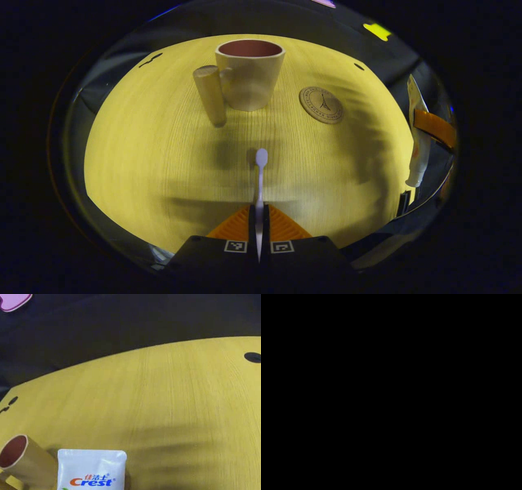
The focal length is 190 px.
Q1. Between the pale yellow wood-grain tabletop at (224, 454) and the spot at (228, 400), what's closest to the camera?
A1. pale yellow wood-grain tabletop at (224, 454)

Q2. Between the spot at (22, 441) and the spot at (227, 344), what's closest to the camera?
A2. spot at (22, 441)

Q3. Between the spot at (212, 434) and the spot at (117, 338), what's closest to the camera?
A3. spot at (212, 434)

